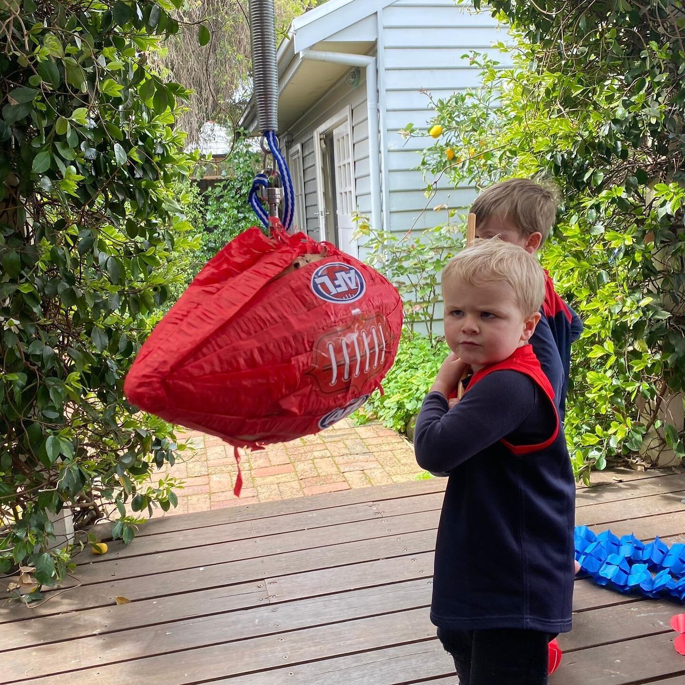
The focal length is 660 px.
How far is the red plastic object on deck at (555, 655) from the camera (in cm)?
181.0
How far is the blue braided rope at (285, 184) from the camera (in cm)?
102.8
